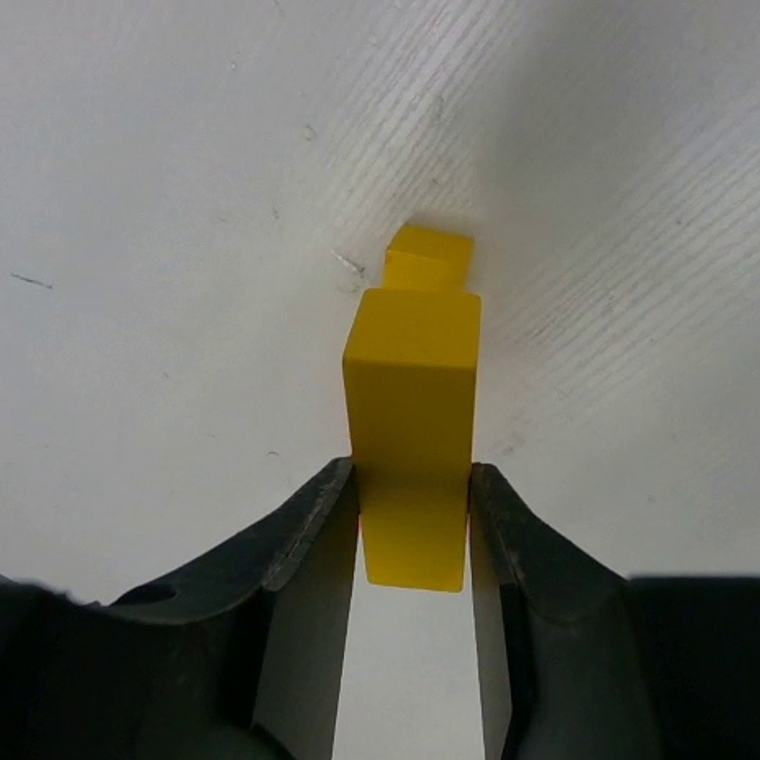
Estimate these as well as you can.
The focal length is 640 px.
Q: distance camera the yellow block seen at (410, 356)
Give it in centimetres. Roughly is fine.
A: Approximately 12 cm.
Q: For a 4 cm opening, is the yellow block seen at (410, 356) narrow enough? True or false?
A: True.
